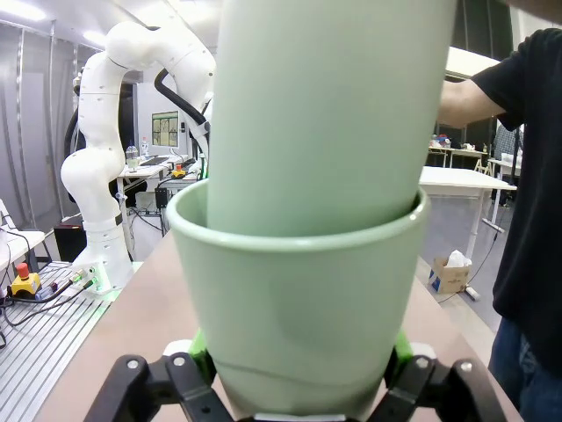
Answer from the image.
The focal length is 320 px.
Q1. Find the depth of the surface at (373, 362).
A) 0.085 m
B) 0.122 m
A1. A)

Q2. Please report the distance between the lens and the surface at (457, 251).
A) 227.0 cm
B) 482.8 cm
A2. A)

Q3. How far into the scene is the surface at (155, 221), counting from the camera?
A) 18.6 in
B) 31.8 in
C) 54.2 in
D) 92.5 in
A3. D)

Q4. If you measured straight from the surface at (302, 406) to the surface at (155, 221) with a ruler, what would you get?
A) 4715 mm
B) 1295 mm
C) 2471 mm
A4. C)

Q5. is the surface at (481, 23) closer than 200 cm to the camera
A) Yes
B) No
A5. B)

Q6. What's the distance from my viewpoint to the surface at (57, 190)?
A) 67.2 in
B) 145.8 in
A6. B)

